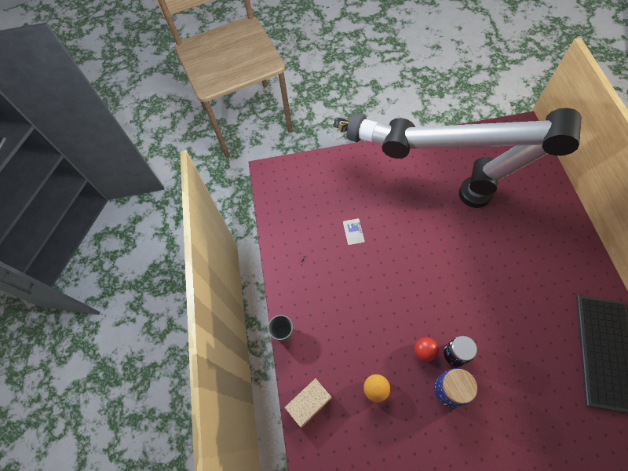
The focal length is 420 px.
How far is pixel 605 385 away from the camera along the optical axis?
3.608 feet

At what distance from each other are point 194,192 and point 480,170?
91.1 cm

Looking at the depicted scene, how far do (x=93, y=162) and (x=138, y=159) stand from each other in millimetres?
198

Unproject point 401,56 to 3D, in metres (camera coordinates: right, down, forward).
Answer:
(0.536, -1.099, 2.570)

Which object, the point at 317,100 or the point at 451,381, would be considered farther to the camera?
the point at 317,100

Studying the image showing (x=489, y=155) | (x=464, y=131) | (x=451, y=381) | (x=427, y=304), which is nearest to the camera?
(x=451, y=381)

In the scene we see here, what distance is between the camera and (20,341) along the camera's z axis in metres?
1.94

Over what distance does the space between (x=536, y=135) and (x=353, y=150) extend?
1.990 ft

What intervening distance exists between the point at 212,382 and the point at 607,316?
113.2cm

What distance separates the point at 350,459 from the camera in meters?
1.07

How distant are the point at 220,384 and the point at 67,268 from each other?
4.126 feet

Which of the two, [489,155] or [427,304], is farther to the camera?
[489,155]

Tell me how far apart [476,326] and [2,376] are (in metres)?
2.01

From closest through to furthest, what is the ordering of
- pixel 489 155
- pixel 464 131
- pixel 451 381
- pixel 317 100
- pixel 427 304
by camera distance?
pixel 451 381, pixel 464 131, pixel 427 304, pixel 489 155, pixel 317 100

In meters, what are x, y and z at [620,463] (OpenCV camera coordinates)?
(0.758, 0.564, 1.038)

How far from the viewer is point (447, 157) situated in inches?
57.03

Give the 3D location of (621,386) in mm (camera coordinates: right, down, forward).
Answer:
(803, 395, 1096)

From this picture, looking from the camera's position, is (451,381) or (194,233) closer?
(451,381)

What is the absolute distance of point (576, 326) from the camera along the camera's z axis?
1.18 metres

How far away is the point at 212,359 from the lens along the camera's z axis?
1.25m

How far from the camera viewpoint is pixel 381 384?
1088 mm

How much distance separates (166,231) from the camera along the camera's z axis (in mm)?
2139

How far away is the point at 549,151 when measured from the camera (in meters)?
1.05
